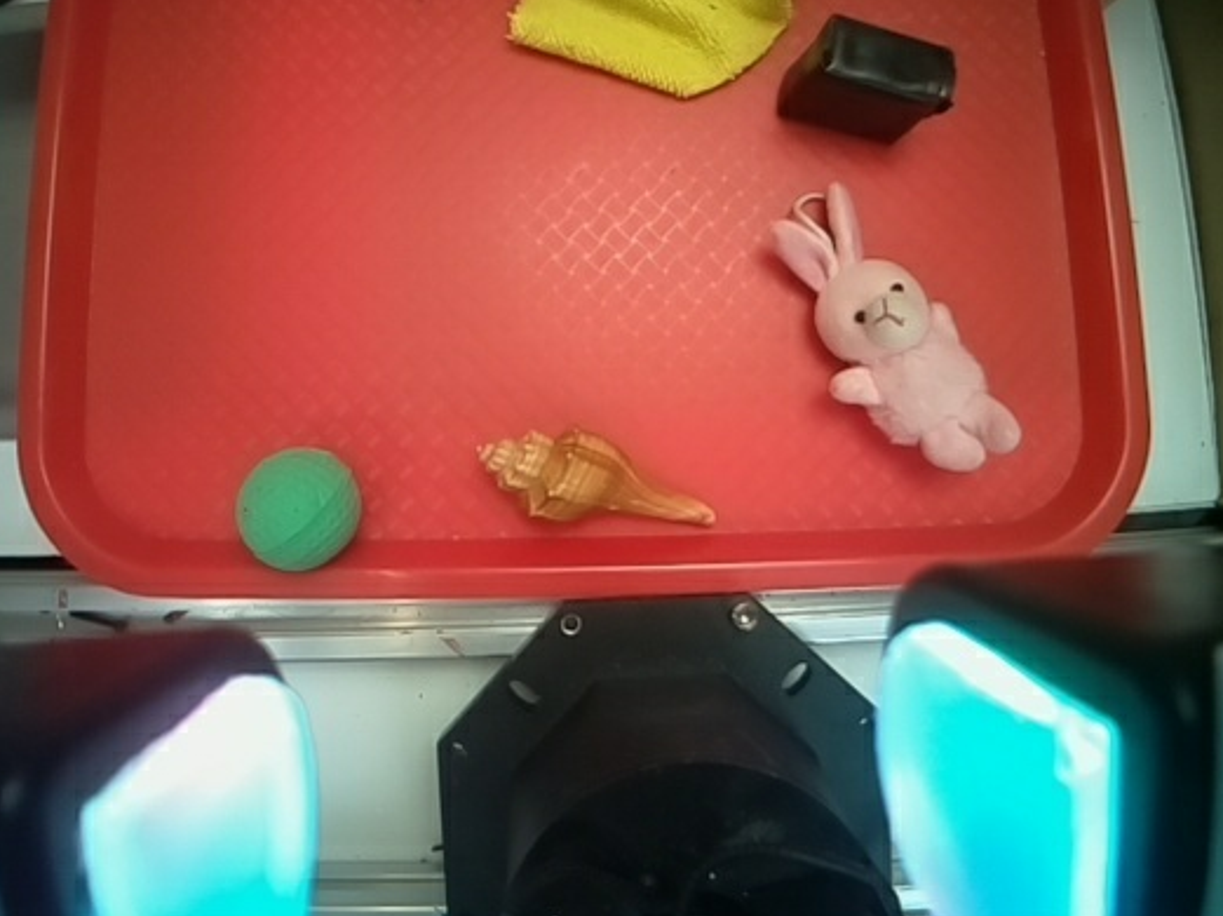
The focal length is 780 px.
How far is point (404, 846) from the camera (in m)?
0.281
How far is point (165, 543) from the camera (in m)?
0.284
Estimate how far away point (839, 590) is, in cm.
28.8
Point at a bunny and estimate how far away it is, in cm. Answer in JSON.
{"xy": [916, 381], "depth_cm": 26.1}
